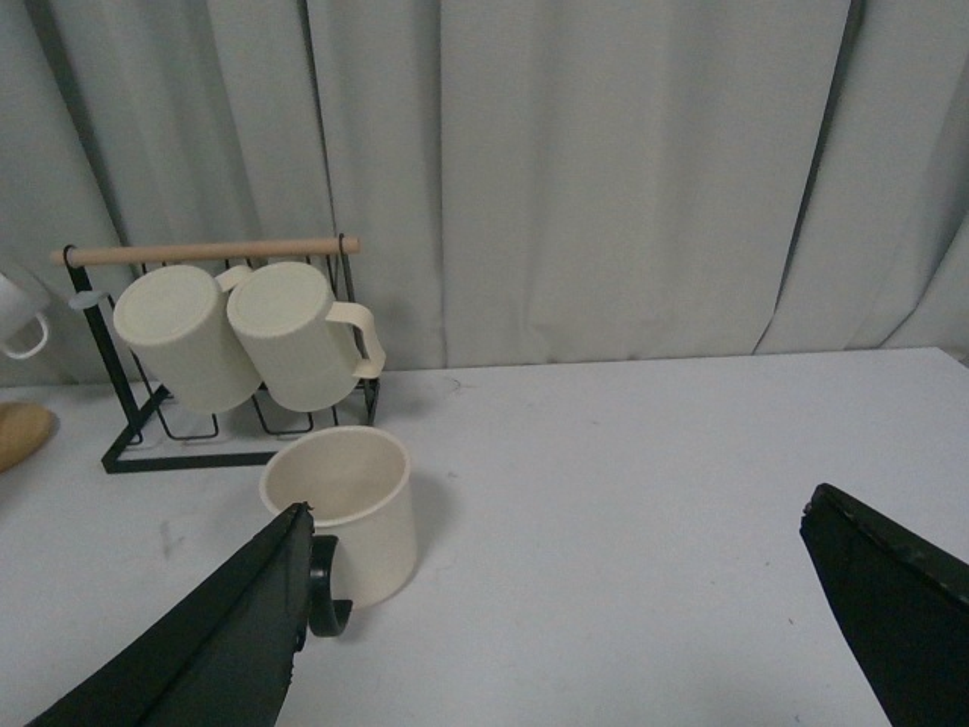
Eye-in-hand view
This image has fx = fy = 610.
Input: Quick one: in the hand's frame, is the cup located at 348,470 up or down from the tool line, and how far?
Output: down by 20.7 cm
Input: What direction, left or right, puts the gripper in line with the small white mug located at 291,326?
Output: left
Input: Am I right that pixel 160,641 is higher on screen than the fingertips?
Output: no
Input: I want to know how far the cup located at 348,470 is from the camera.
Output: 43.0 cm
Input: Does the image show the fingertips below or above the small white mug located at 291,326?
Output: below
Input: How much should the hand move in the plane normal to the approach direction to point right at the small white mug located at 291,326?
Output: left by 14.3 cm, then down by 11.2 cm
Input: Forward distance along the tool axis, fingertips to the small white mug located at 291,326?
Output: 29.9 cm
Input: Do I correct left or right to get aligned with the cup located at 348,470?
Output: left
